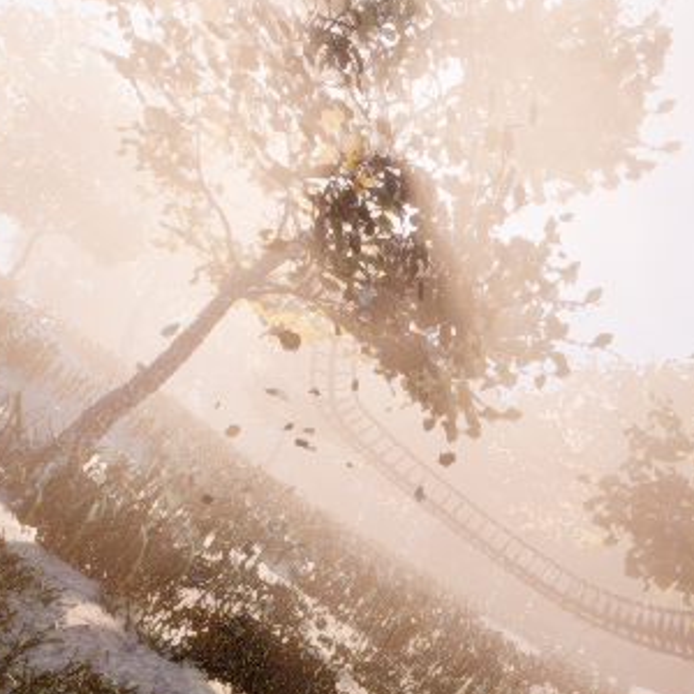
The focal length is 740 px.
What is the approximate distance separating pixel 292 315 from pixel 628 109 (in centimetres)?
957

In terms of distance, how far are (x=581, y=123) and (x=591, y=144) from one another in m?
0.64

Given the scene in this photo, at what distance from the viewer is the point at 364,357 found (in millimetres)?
20917

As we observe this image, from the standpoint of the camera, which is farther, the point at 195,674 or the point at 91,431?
the point at 91,431

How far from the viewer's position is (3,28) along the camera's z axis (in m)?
56.5

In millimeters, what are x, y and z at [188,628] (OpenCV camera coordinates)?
(-2365, 4252, 10939)

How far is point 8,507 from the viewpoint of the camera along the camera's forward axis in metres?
11.8

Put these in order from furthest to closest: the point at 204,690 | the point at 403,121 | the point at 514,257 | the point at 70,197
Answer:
the point at 70,197 → the point at 403,121 → the point at 514,257 → the point at 204,690

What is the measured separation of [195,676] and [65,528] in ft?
13.4

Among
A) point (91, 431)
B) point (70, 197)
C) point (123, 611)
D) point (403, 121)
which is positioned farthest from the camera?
point (70, 197)

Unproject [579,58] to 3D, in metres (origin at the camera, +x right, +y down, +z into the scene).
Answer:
(4.84, -5.68, 16.06)

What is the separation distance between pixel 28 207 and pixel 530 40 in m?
40.0

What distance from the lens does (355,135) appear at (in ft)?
46.9

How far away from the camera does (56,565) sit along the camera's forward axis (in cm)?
1058

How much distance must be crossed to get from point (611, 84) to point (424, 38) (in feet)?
13.2

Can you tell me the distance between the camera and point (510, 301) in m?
15.2

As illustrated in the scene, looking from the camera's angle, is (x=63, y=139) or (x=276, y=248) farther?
(x=63, y=139)

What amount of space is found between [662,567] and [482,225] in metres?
17.5

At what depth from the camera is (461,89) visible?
54.7ft

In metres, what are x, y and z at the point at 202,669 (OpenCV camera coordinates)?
(-1.93, 4.32, 9.58)

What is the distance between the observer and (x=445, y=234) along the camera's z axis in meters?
13.7

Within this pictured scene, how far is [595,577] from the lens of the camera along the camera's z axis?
66.1m

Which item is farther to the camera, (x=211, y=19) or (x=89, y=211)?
(x=89, y=211)
